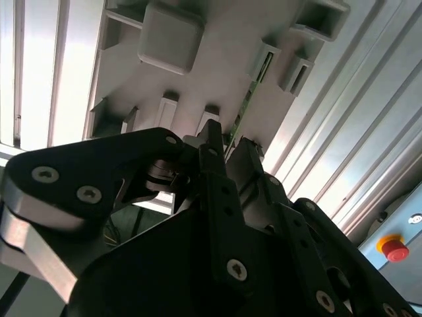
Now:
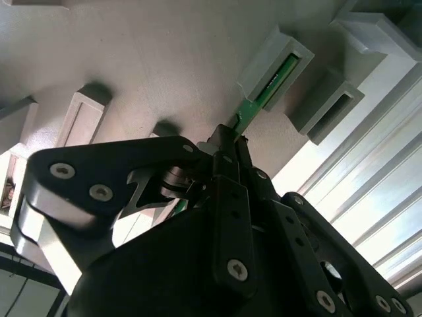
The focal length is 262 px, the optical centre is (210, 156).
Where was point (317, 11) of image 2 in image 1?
[281, 24]
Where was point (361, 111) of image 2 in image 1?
[323, 74]
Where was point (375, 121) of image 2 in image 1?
[333, 78]
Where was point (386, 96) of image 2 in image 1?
[335, 62]
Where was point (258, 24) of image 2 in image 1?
[251, 37]
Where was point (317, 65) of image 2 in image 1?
[288, 52]
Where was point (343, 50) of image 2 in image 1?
[301, 41]
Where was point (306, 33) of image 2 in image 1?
[278, 36]
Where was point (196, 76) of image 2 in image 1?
[222, 71]
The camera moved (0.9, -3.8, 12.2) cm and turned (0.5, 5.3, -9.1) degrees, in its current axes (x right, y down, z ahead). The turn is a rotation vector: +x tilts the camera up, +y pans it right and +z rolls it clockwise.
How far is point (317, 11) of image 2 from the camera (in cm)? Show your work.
Match in image 1: (281, 24)
Lens distortion: small
With the camera's turn undone = (281, 24) rotated by (-0.5, -5.3, 9.1) degrees = (274, 41)
Shift in x = 274 - 317 = -43 px
Pixels from centre = 274 - 210 = 64 px
Depth = (focal length * move right - pixels from centre * move ahead) / shift = (262 * 0.9 - 64 * 12.2) / (-43) = (235.8 - 780.8) / (-43) = -545 / (-43) = 12.7 cm
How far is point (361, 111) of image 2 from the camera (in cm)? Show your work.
Match in image 1: (323, 74)
Lens distortion: small
With the camera's turn undone = (323, 74) rotated by (-0.5, -5.3, 9.1) degrees = (306, 96)
Shift in x = 306 - 361 = -55 px
Pixels from centre = 306 - 210 = 96 px
Depth = (focal length * move right - pixels from centre * move ahead) / shift = (262 * 0.9 - 96 * 12.2) / (-55) = (235.8 - 1171.2) / (-55) = -935.4 / (-55) = 17.0 cm
